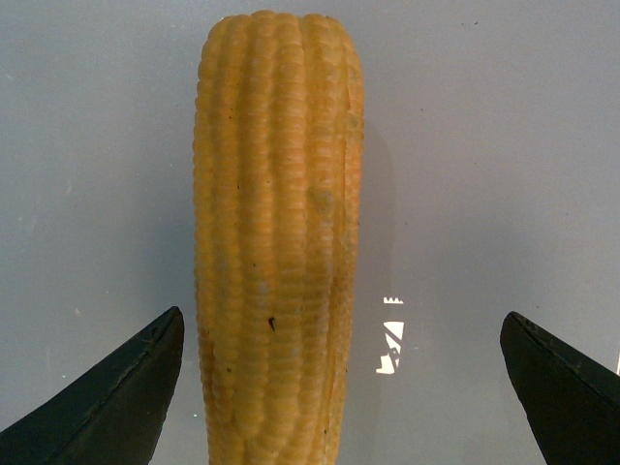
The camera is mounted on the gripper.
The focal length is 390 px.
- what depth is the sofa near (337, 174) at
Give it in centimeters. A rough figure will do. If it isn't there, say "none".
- none
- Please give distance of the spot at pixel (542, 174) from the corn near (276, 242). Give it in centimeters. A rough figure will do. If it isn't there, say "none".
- 11cm.
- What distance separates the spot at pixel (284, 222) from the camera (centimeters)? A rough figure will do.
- 10cm.
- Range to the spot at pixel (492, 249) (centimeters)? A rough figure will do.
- 15cm.
